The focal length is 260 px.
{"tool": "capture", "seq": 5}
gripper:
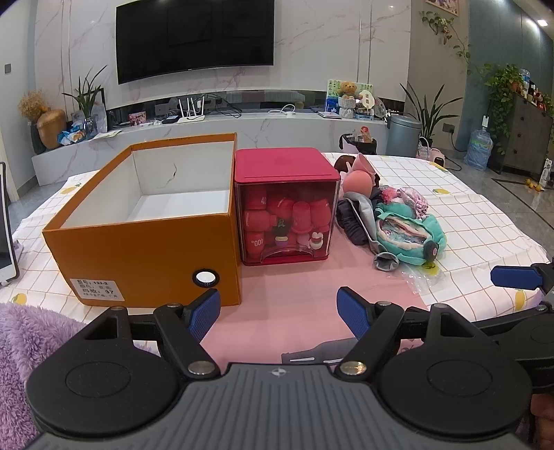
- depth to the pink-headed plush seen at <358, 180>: 43 cm
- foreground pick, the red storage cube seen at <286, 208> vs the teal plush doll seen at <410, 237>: the red storage cube
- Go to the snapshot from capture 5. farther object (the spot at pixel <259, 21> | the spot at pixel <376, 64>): the spot at pixel <376, 64>
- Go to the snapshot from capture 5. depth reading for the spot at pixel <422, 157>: 172 cm
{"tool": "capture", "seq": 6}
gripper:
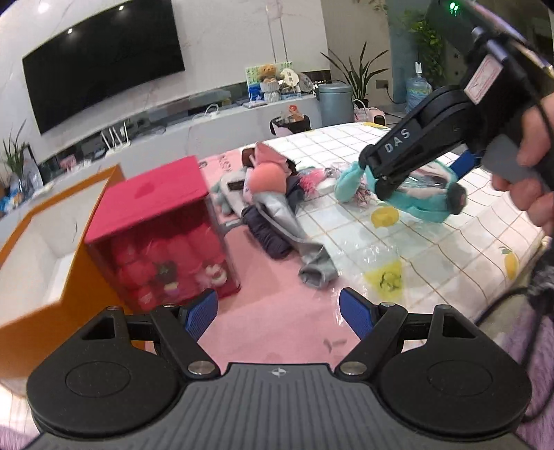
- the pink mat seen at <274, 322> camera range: 23 cm
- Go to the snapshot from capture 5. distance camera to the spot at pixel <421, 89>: 182 cm
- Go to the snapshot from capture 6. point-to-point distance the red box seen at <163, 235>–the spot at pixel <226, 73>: 184 cm
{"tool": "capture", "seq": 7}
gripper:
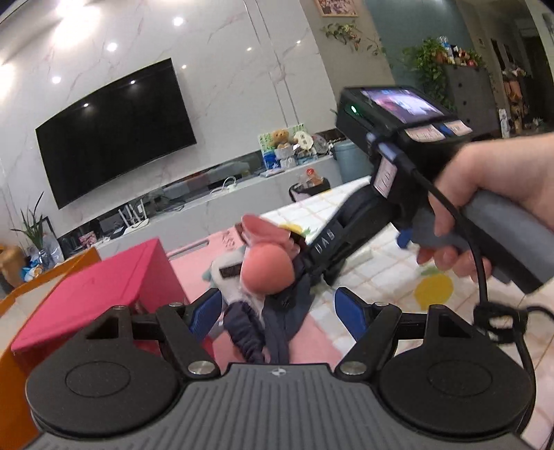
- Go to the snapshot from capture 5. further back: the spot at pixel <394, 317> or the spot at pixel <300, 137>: the spot at pixel <300, 137>
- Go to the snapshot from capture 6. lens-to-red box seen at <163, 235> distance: 19 cm
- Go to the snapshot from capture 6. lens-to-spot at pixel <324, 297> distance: 25 cm
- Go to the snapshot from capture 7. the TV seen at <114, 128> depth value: 139 cm
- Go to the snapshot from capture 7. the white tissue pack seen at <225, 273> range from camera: 28 cm
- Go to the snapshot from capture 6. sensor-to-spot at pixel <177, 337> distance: 8 cm
